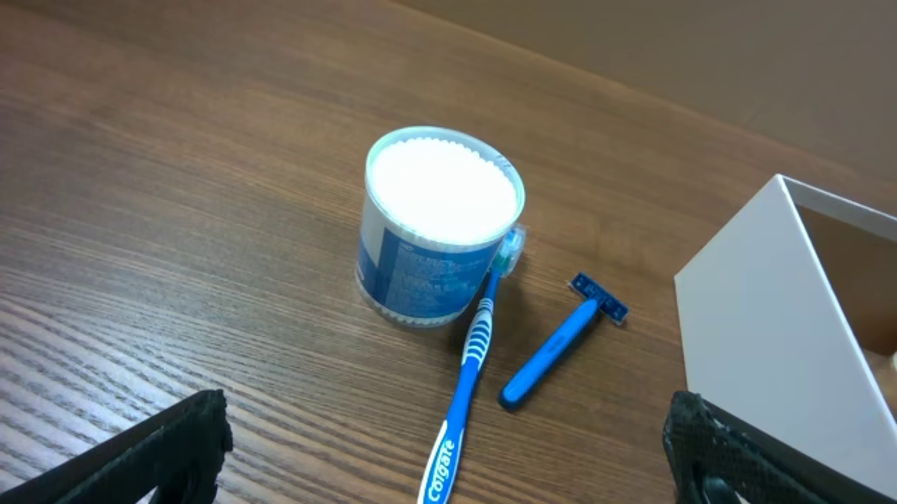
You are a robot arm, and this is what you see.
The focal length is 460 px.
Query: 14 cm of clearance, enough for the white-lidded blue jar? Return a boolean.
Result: true
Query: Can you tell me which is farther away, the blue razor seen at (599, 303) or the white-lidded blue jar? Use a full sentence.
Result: Between the blue razor seen at (599, 303) and the white-lidded blue jar, the object deeper in the scene is the blue razor.
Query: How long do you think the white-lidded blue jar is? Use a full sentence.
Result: The true length of the white-lidded blue jar, not its pixel size, is 11.0 cm.
